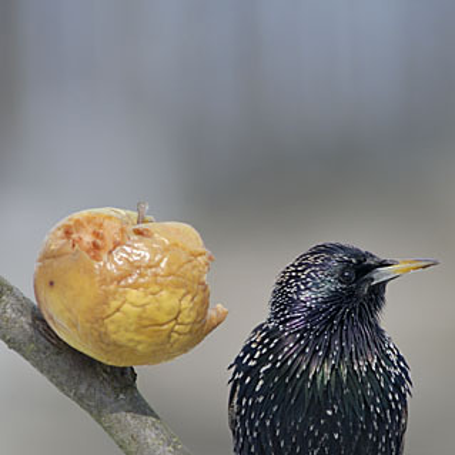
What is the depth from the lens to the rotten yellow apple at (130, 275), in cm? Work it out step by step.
Edge pixels: (38, 309), (226, 309)
Real span across the line of sight ≈ 7.2 cm
Span in the image = 226 − 38 = 188 px
Focal length ≈ 11620 px
Distance from the camera = focal length × real span / span in the image = 11620 × 7.2 / 188 = 445.0 cm
